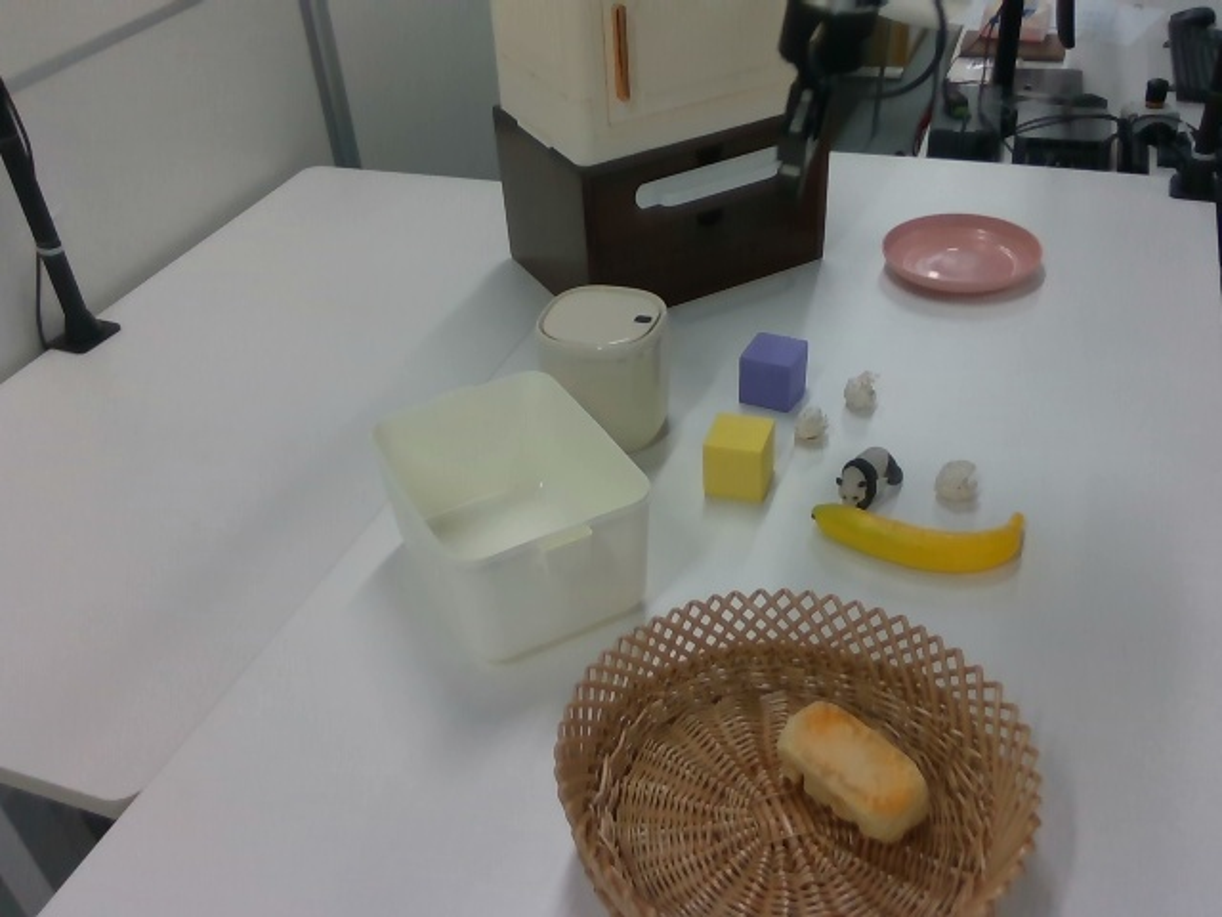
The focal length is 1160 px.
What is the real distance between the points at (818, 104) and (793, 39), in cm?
5.6
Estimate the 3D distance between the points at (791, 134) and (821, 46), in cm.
7.3
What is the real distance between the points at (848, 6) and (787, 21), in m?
0.059
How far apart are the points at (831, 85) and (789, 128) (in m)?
0.072
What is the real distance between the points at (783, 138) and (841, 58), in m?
0.078
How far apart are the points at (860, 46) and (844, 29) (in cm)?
2.4
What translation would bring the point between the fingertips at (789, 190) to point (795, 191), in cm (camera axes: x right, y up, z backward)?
0.3, -0.5, 1.5
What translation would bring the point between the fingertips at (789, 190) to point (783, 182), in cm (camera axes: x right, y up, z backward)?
-0.8, 0.3, 1.8
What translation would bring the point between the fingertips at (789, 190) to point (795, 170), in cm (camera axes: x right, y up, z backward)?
0.1, 1.1, 2.8
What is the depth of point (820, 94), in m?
0.965
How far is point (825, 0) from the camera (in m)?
0.911
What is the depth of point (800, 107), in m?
0.968
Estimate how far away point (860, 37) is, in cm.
94.1
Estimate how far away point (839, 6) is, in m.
0.911
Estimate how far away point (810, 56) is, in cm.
94.8
